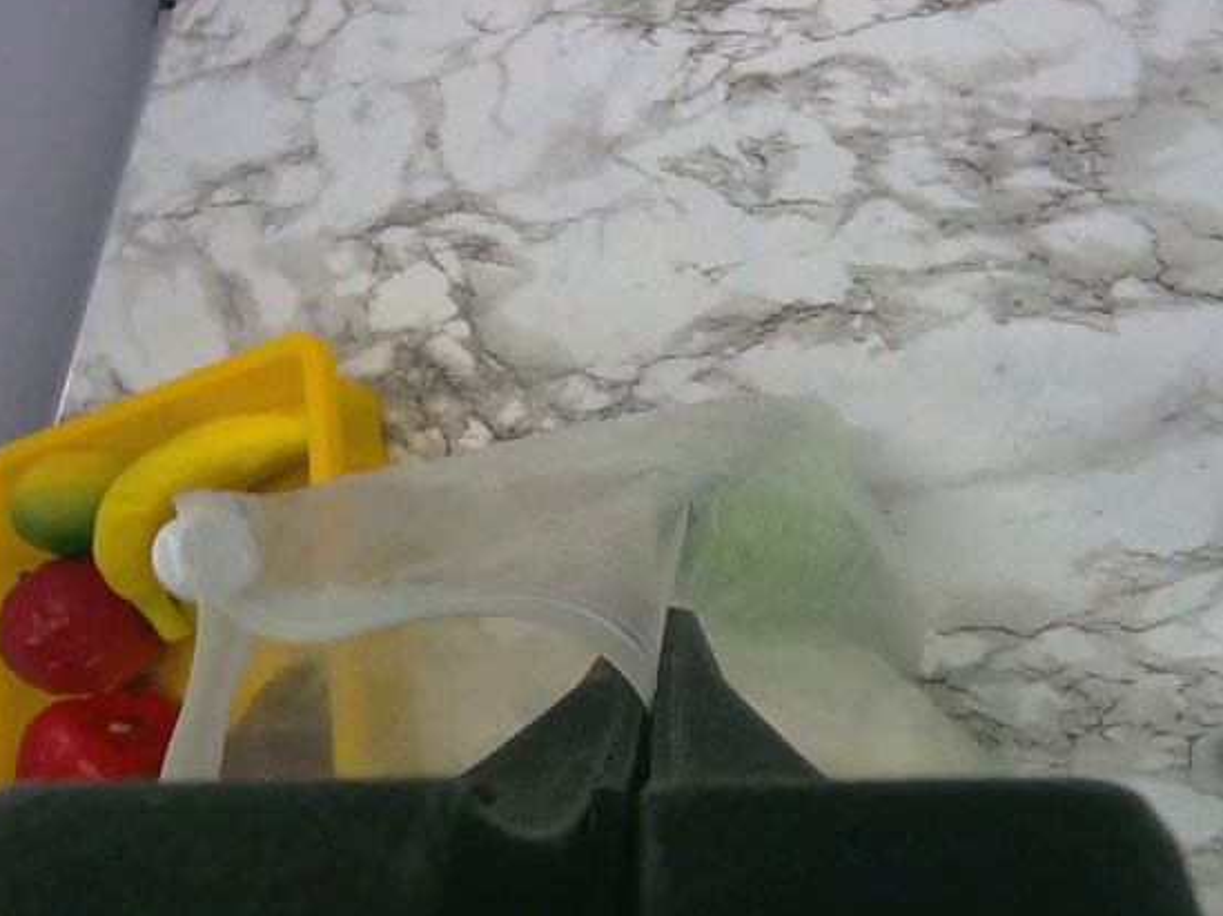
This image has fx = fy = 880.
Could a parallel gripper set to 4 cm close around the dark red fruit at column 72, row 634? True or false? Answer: false
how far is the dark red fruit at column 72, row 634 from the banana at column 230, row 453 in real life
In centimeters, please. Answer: 13.9 cm
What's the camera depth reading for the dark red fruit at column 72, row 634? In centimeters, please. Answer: 45.6 cm
